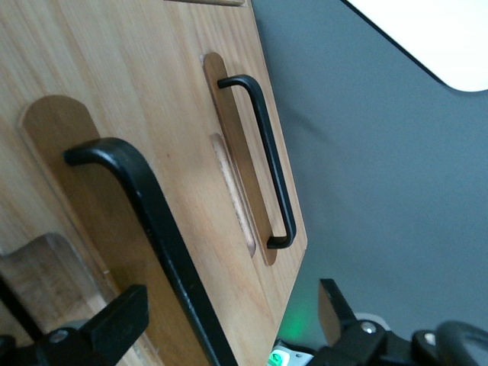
You're looking through the wrist camera. How would you move to aim straight at the handle at (149, 214) (cm)? A rough figure will do. Reply in plain English.
=> Move 3 cm to the left and 5 cm up to align with the handle at (149, 214).
Let me know the depth of the handle at (149, 214). Answer in cm. A rough figure will do. Reply in plain English.
=> 12 cm or so.
